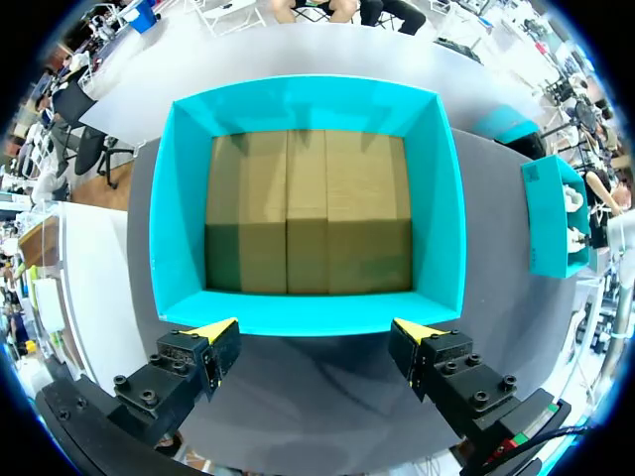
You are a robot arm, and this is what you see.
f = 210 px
[request] Point (382, 348) and point (188, 91): which one is nearer to the camera?
[reply] point (382, 348)
[request] Measure point (188, 91) to point (382, 348), straight line. In cm, please. Just the number.
[reply] 114.1
[request] Depth comparison between point (318, 379) and point (428, 353): which is farther?
[reply] point (318, 379)
[request] Checking: how far is point (339, 251) from my camera right now? In cm, please. Just the number.
[reply] 33.2
[request] Range to point (292, 360)? In cm, please. Just the number.
[reply] 33.8
[request] What's the camera depth reading for point (275, 252)? In cm, please. Just the number.
[reply] 33.1
